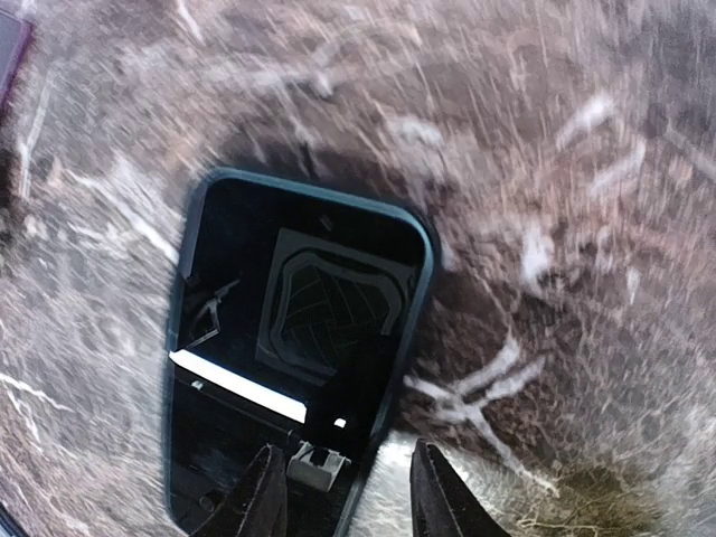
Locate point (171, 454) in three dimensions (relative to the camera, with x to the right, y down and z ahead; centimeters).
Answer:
(-6.6, 7.0, 12.3)

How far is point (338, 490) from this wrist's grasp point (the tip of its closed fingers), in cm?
2.5

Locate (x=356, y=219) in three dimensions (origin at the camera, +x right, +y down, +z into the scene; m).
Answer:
(0.002, -0.013, 0.098)

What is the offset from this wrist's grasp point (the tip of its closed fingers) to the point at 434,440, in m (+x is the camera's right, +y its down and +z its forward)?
(0.026, 0.000, 0.013)

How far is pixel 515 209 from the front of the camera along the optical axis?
9.4 centimetres

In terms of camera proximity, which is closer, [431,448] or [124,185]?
[431,448]

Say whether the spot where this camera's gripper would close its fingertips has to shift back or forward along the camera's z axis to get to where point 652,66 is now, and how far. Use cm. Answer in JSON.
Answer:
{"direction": "back", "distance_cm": 1.7}

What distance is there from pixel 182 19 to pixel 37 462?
0.285m

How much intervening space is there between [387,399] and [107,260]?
4.72 inches

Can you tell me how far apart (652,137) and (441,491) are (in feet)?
0.352

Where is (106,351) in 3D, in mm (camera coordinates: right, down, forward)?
(-104, 36, 141)

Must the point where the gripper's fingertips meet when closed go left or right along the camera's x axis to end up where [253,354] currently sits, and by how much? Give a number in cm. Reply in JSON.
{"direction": "left", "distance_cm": 2.9}

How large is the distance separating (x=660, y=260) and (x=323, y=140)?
0.103 m

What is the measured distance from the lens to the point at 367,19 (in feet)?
0.322

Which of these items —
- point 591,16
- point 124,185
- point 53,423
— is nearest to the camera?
point 591,16

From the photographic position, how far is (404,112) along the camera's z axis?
99 mm

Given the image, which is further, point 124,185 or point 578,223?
point 124,185

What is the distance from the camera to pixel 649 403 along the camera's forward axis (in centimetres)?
8.7

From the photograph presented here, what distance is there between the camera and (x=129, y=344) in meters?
0.136

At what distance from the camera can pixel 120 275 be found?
133 millimetres

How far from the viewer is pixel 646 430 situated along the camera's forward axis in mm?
87

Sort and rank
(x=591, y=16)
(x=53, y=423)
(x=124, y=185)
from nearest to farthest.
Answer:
(x=591, y=16)
(x=124, y=185)
(x=53, y=423)

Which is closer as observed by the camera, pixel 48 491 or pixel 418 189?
pixel 418 189

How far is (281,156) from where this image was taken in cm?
11.0

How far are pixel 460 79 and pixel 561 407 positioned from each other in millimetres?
97

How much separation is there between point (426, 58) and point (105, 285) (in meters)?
0.145

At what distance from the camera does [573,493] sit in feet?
0.313
